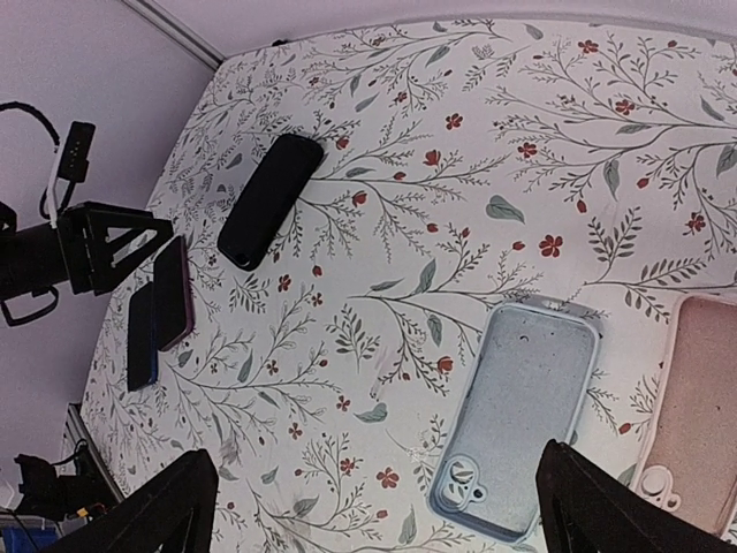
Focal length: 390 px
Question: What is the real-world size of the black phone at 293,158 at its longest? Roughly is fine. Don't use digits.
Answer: one hundred fifty-one millimetres

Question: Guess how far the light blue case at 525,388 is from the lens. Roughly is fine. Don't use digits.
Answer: two hundred thirty-one millimetres

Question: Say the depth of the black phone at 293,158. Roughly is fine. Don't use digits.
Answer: three hundred ninety-one millimetres

